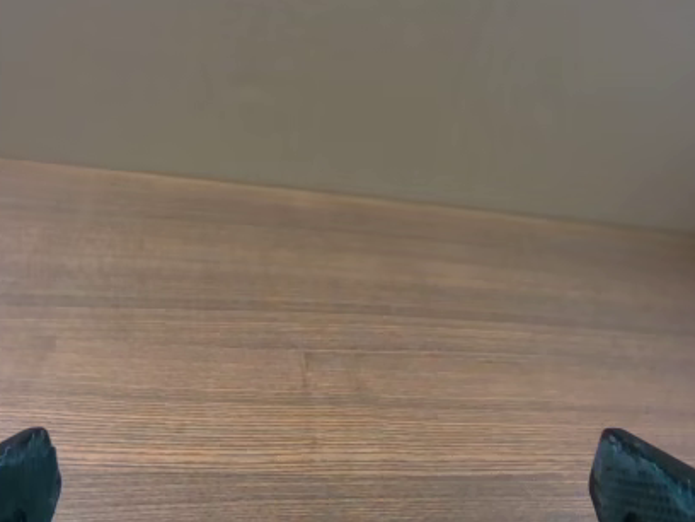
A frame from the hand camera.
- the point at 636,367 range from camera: 45.0 centimetres
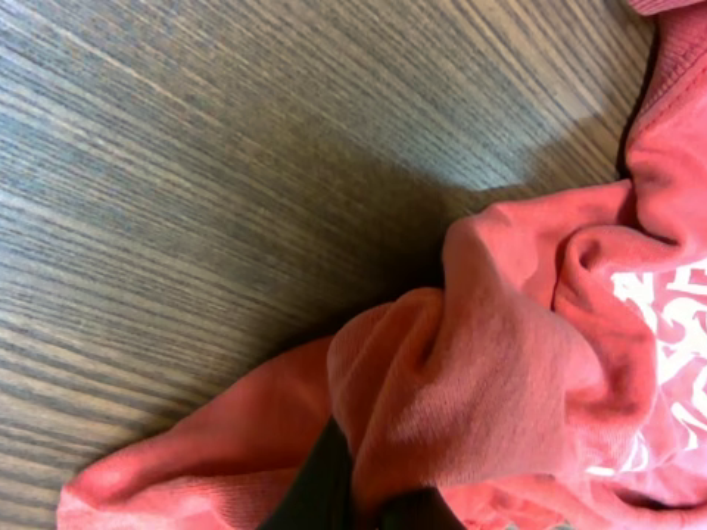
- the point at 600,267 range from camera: 14.5 centimetres
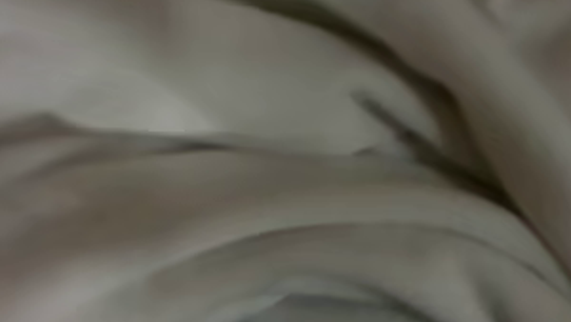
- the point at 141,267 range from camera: 9.7 centimetres
